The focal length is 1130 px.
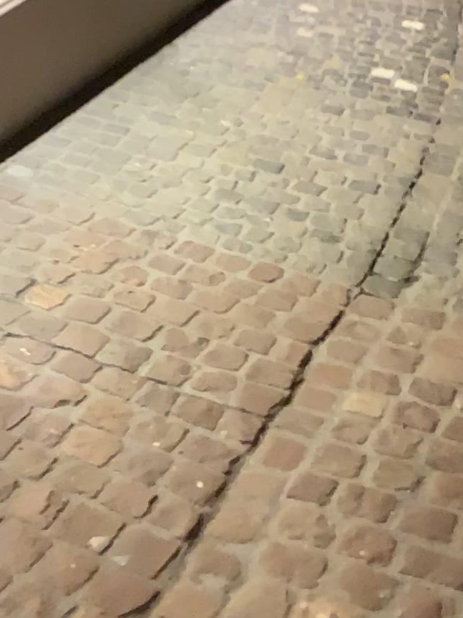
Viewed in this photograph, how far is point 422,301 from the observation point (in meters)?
2.76

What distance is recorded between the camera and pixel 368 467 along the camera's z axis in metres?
2.17

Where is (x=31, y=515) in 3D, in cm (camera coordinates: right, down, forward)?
(-34, 35, 194)

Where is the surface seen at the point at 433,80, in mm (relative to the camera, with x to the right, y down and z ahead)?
(770, -870, 4308)

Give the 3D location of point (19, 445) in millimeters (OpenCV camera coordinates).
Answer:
(-391, 252, 2097)

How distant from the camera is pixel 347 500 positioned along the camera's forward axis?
207 centimetres

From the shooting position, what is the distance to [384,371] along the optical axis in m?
2.47

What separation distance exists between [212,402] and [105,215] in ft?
2.86

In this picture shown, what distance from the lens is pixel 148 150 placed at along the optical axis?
11.3 feet

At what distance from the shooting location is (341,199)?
3265 millimetres

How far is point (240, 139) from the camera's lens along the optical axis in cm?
359

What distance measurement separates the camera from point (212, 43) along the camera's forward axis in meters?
4.47

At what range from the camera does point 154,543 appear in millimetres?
1924

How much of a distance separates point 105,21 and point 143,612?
268 centimetres
